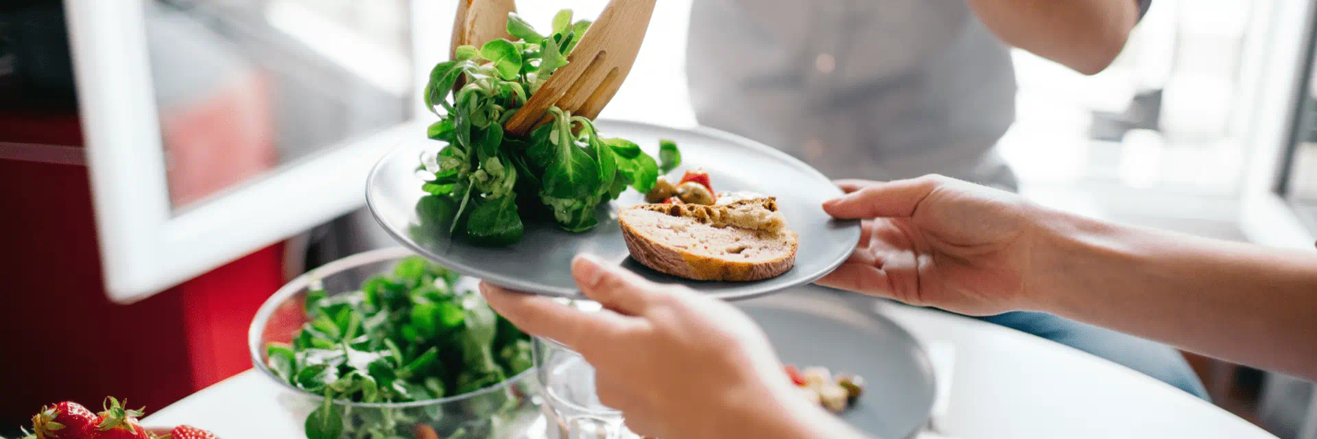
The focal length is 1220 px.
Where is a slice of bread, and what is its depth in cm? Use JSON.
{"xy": [711, 240], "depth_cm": 68.8}
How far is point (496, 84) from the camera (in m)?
0.660
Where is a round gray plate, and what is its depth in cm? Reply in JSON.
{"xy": [603, 240], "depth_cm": 68.4}
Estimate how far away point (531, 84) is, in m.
0.674
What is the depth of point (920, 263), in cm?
84.8
